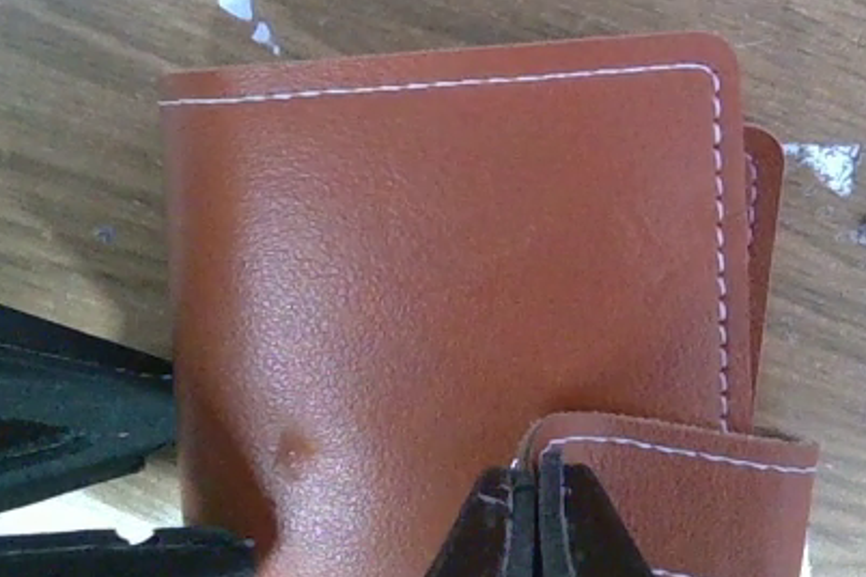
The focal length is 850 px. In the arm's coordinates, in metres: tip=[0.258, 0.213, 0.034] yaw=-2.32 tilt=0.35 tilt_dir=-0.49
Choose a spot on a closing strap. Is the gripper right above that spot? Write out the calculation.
Closing strap: at (714, 504)
Going straight down, the gripper lands at: (553, 435)
Error right in the image ≈ 0.020 m
Error up in the image ≈ -0.001 m
Image right, in the arm's axes = (cos(yaw), sin(yaw)) = (cos(-2.32), sin(-2.32)) = (-0.681, -0.732)
Image up, in the arm's axes = (-sin(yaw), cos(yaw)) = (0.732, -0.681)
Move = error right · image right + error up · image up = 0.020 · (-0.681, -0.732) + (-0.001) · (0.732, -0.681) = (-0.014, -0.014) m
Goal = tip + move = (0.258, 0.213) + (-0.014, -0.014) = (0.244, 0.199) m
Length of the move = √((-0.014)² + (-0.014)²) = 0.01980 m
Lined up (within 0.02 m)? 0.01980 < 0.02, so yes
